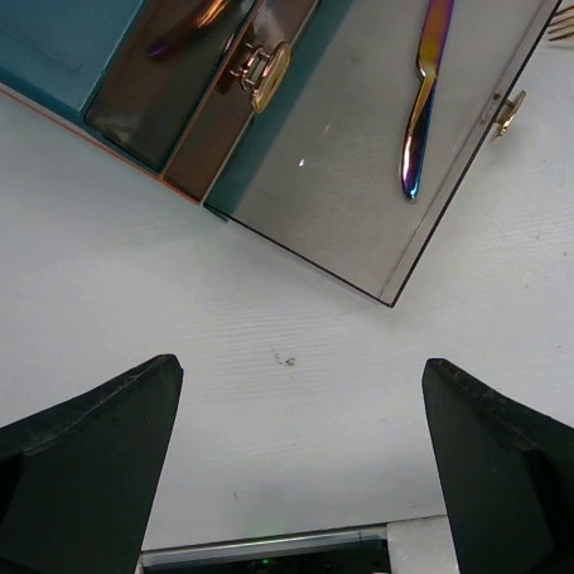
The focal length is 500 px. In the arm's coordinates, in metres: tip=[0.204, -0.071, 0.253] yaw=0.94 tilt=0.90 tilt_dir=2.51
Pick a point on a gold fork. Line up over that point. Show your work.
Gold fork: at (572, 22)
Where the gripper would land: (314, 338)
Offset right in the image ≈ 0.203 m
Offset up in the image ≈ 0.248 m
Image right, in the arm's axes = (cos(yaw), sin(yaw)) = (cos(0.94), sin(0.94)) = (0.590, 0.808)
Image up, in the arm's axes = (-sin(yaw), cos(yaw)) = (-0.808, 0.590)
Move = offset right × image right + offset up × image up = 0.203 × (0.590, 0.808) + 0.248 × (-0.808, 0.590) = (-0.081, 0.310) m
New position = tip + move = (0.204, -0.071) + (-0.081, 0.310) = (0.123, 0.239) m
Length of the move = √((-0.081)² + 0.310²) = 0.320 m
Lined up before the move (within 0.02 m)? 0.320 ≥ 0.02, so no
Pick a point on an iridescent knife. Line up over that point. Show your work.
Iridescent knife: at (415, 139)
Where the gripper would land: (314, 338)
Offset right in the image ≈ 0.079 m
Offset up in the image ≈ 0.155 m
Image right, in the arm's axes = (cos(yaw), sin(yaw)) = (cos(0.94), sin(0.94)) = (0.590, 0.808)
Image up, in the arm's axes = (-sin(yaw), cos(yaw)) = (-0.808, 0.590)
Move = offset right × image right + offset up × image up = 0.079 × (0.590, 0.808) + 0.155 × (-0.808, 0.590) = (-0.079, 0.155) m
New position = tip + move = (0.204, -0.071) + (-0.079, 0.155) = (0.125, 0.084) m
Length of the move = √((-0.079)² + 0.155²) = 0.174 m
Lined up before the move (within 0.02 m)? 0.174 ≥ 0.02, so no
